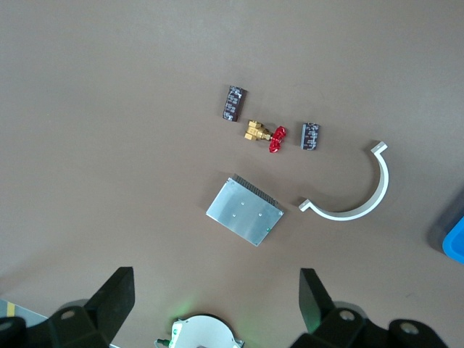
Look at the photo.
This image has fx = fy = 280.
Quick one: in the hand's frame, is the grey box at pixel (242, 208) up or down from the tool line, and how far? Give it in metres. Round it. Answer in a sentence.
Go 0.04m down.
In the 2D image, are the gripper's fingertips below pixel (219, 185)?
Yes.
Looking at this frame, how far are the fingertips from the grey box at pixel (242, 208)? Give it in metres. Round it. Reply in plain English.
Distance from the fingertips to the grey box at pixel (242, 208): 0.41m.
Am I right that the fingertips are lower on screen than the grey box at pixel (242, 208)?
Yes.
